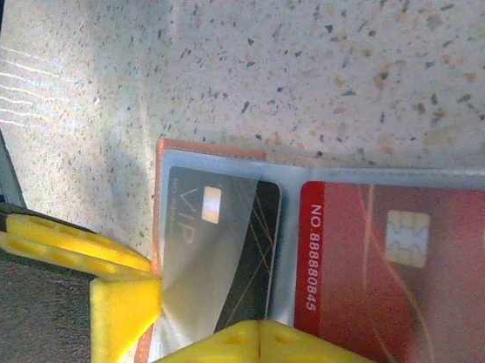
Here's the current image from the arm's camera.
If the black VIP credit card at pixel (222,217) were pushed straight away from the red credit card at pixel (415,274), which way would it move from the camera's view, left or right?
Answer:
Left.
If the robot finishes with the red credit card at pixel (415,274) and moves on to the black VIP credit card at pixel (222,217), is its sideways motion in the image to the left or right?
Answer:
Left.
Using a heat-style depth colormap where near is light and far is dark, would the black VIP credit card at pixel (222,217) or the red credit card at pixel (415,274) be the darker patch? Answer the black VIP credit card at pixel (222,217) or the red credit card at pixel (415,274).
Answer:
The black VIP credit card.
